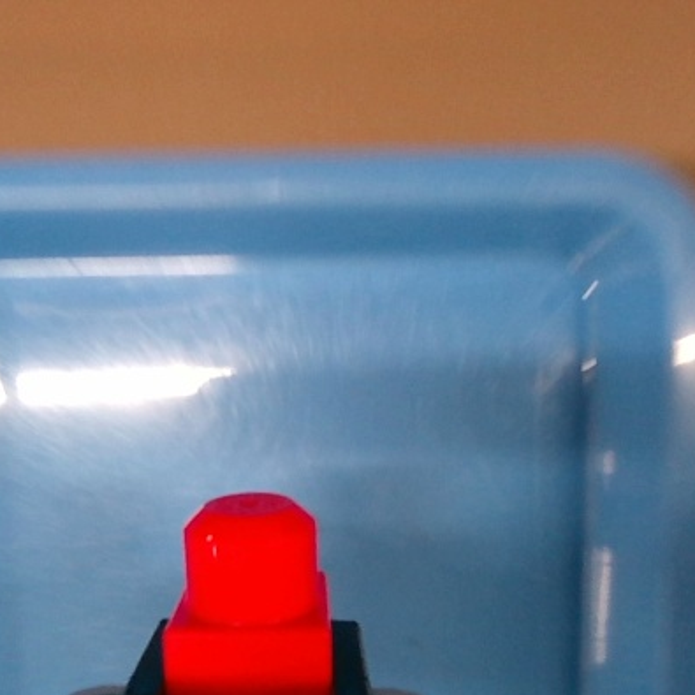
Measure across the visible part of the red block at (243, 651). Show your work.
True size ≈ 3.1 cm
Edges: (164, 651), (331, 651)
Size in the image = 331 - 164 = 167 px
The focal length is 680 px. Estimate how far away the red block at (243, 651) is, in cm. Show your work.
Distance from the camera = focal length · true size / size in the image = 680 · 3.1 / 167 = 12.6 cm
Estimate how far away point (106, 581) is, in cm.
22.2
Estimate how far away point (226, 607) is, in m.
0.128
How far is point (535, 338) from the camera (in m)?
0.216
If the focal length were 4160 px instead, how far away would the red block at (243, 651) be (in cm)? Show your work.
Distance from the camera = focal length · true size / size in the image = 4160 · 3.1 / 167 = 77.2 cm
